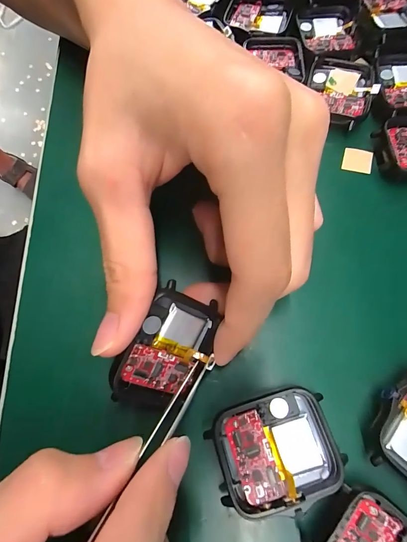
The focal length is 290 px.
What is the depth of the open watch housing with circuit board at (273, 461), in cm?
10.9
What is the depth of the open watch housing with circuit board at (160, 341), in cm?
11.1
